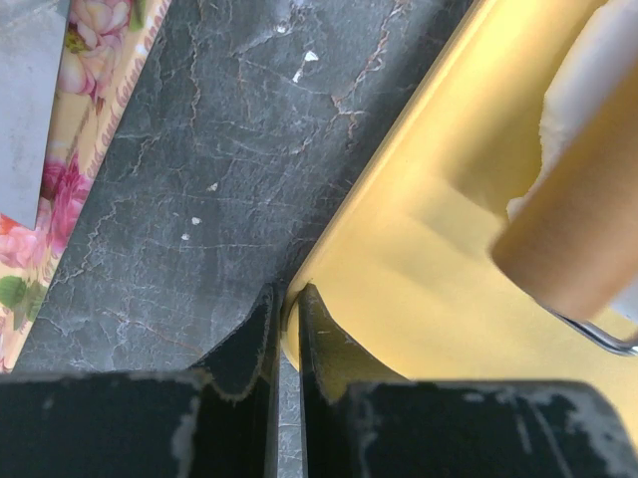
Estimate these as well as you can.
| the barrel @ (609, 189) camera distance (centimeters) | 9.4 |
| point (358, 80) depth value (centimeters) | 11.7 |
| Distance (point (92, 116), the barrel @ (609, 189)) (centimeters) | 12.3 |
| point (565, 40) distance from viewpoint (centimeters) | 11.2 |
